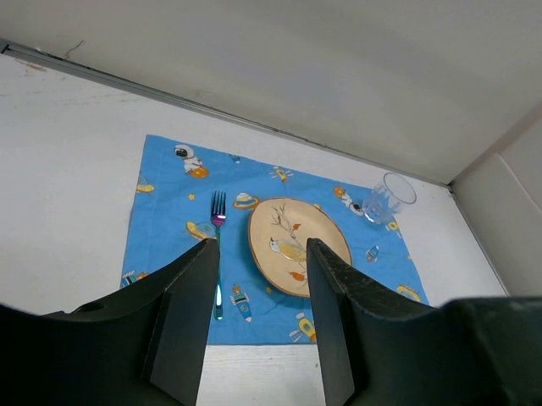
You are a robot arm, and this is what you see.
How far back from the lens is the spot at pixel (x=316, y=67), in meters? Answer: around 0.685 m
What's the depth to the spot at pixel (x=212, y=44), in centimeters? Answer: around 62.6 cm
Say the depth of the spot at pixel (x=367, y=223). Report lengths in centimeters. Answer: around 70.8 cm
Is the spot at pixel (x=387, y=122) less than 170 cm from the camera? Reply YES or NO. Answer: YES
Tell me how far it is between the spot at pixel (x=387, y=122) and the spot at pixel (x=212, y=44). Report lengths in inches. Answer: around 17.9 in
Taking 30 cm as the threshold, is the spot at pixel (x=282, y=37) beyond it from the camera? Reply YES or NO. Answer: YES
